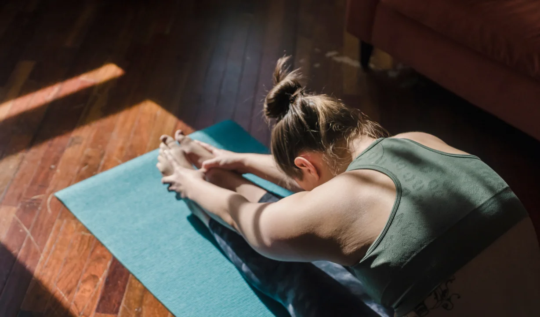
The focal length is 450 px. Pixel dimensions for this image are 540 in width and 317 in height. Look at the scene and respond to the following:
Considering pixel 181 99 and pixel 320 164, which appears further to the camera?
pixel 181 99

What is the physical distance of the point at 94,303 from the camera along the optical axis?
48.5 inches

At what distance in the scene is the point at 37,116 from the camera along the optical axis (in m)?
1.68

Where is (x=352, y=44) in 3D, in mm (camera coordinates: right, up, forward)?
(372, 516, 2051)

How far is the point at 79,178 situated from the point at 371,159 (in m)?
1.04

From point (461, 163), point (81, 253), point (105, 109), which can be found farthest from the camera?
point (105, 109)

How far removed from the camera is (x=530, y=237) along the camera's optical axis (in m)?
0.86

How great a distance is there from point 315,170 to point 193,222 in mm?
544

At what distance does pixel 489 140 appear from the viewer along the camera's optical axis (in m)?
1.68

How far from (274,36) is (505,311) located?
1550mm

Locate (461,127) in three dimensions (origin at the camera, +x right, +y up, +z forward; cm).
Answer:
(73, 12, 173)

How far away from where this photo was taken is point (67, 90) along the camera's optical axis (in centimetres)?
178

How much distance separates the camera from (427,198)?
0.81 meters

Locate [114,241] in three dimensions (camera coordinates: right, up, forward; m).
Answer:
(-0.46, -0.24, 1.34)

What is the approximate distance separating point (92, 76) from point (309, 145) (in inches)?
48.0

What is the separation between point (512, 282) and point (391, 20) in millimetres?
1061

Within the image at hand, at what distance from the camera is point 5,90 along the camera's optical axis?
5.81 ft

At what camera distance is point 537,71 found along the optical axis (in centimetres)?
131

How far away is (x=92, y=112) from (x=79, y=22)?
24.2 inches

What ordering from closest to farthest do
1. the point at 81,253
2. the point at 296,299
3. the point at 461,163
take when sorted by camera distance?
the point at 461,163
the point at 296,299
the point at 81,253

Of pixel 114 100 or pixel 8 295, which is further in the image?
pixel 114 100

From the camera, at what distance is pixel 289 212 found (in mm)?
925

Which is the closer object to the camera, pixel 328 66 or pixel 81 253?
pixel 81 253
